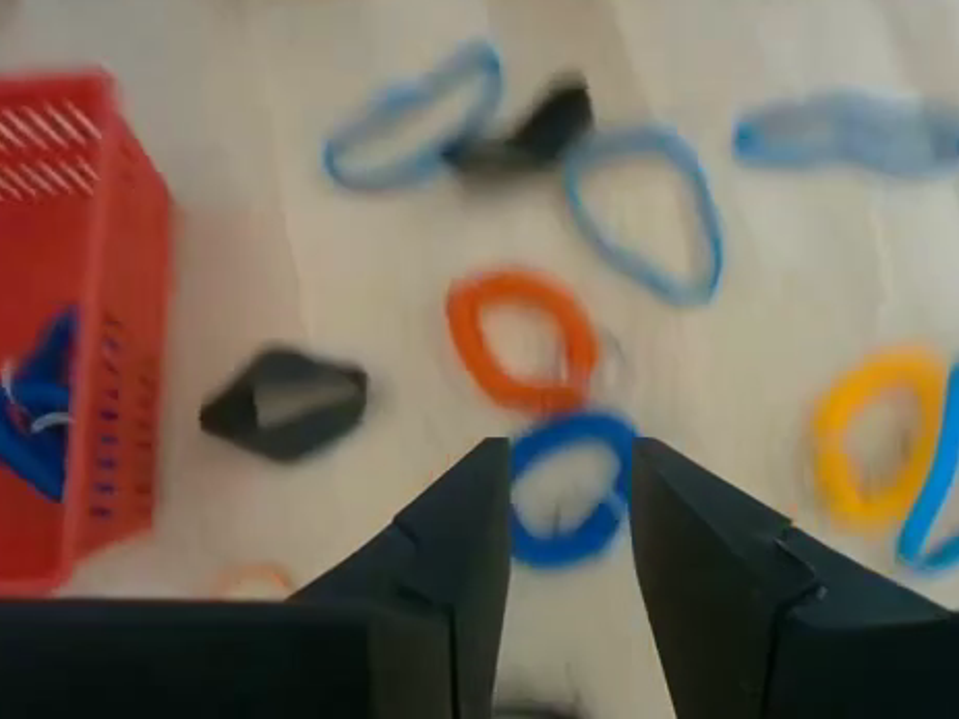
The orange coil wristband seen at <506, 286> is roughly 1.8 inches across.
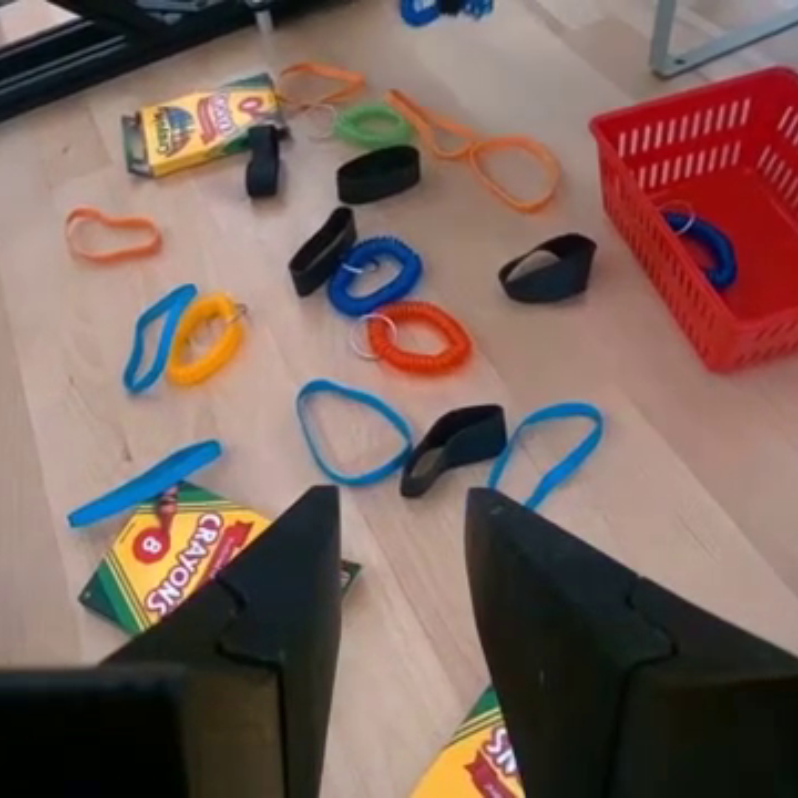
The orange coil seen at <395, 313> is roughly 2.1 inches across.
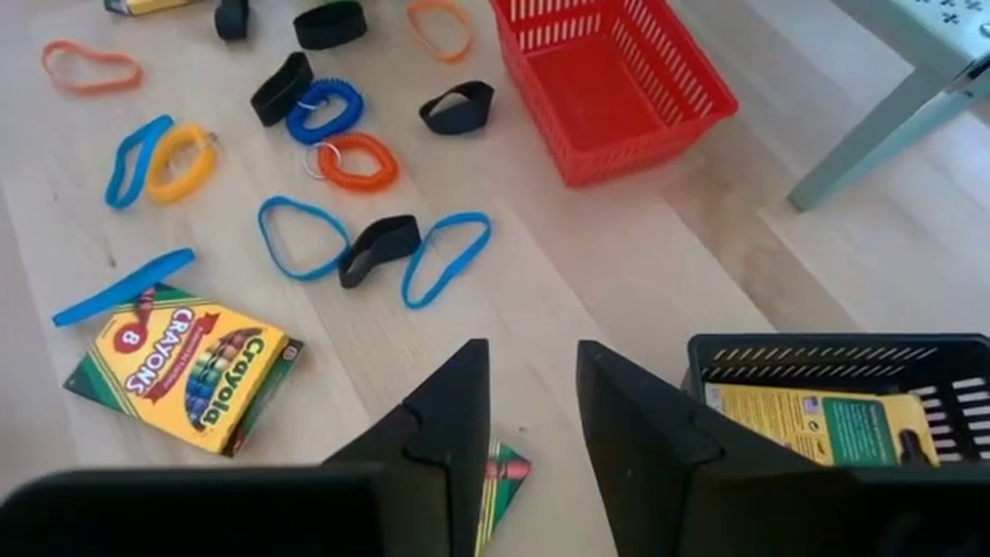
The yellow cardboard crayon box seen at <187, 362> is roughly 2.8 inches across.
